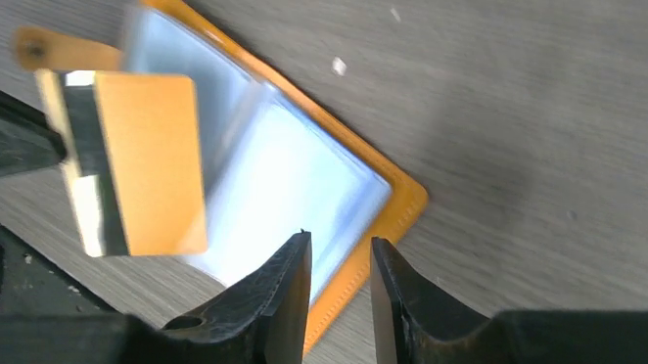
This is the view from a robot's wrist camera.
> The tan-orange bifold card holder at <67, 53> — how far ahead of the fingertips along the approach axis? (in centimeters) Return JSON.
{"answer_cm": 9.4}
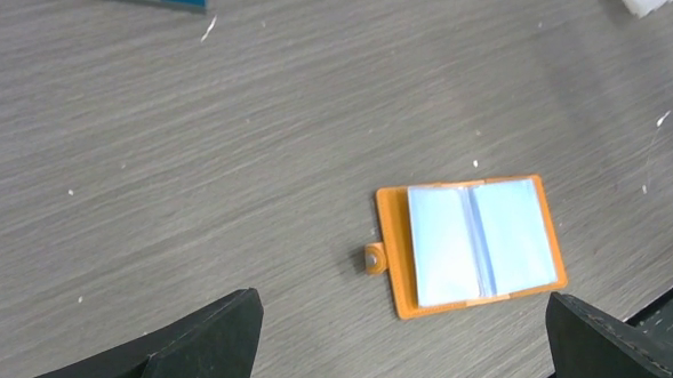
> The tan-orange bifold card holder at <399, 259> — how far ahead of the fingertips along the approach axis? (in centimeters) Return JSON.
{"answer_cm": 15.5}
